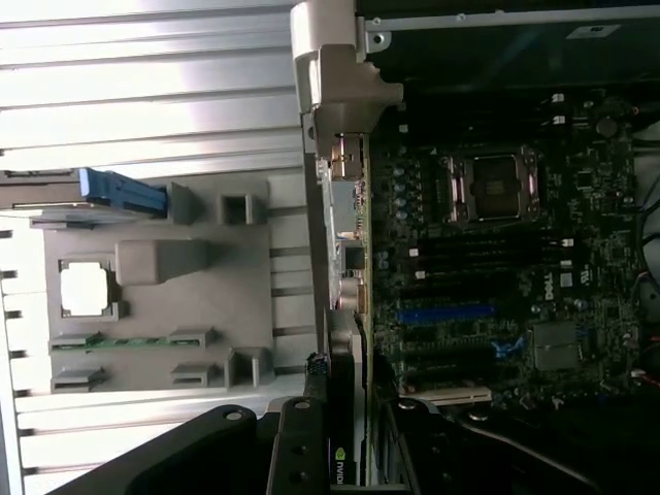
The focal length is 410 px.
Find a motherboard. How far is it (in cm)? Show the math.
Position in the image: (507, 263)
Opposite edges: (495, 97), (506, 407)
Apparent span = sqrt((506 - 495)**2 + (407 - 97)**2) = 310 px
Physical span ~ 30.0 cm
Distance = focal length * physical span / apparent span = 410 * 30.0 / 310 = 39.7 cm
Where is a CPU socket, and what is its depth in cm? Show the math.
Position in the image: (493, 188)
Opposite edges: (451, 190), (537, 182)
Apparent span = sqrt((537 - 451)**2 + (190 - 182)**2) = 86 px
Physical span ~ 8.5 cm
Distance = focal length * physical span / apparent span = 410 * 8.5 / 86 = 40.5 cm
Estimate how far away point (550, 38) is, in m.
0.283
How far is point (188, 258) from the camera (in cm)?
34.1
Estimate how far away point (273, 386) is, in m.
0.407
